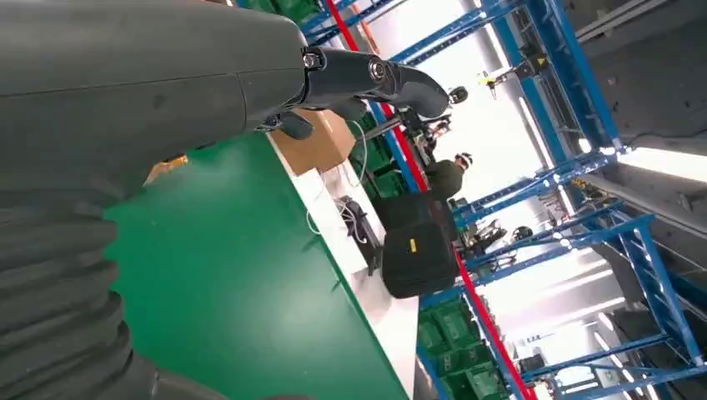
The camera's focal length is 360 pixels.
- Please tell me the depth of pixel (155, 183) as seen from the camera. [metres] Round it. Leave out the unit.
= 0.43
